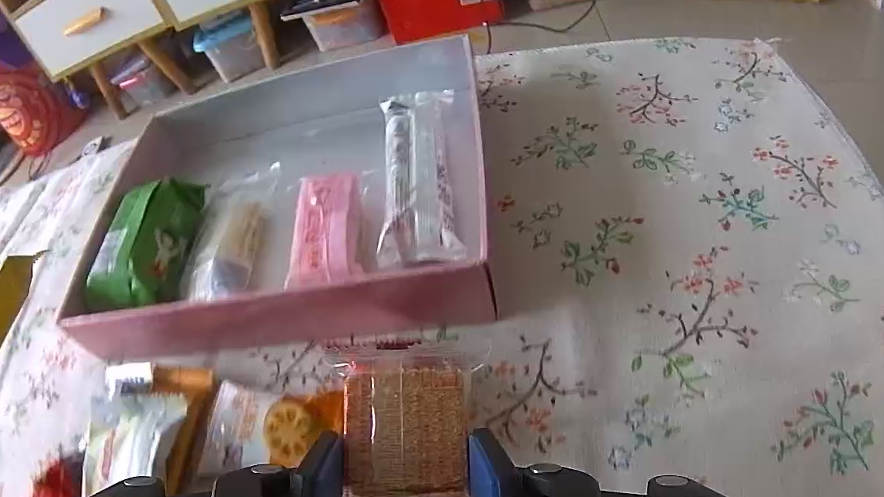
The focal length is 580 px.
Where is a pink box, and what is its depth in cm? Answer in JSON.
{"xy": [317, 119], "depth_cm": 39.8}
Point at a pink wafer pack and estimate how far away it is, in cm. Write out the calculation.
Pixel: (326, 218)
Endpoints: (293, 232), (359, 228)
Apparent size = sqrt((359 - 293)^2 + (232 - 228)^2) = 66 px
True size ≈ 3.6 cm
Depth = focal length * true size / apparent size = 580 * 3.6 / 66 = 31.6 cm
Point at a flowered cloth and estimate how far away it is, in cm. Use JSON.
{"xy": [718, 298], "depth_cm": 24.1}
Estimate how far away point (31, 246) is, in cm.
43.8
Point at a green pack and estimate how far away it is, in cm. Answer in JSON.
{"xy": [136, 267], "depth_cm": 30.3}
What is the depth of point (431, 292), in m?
0.254
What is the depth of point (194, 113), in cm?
39.7
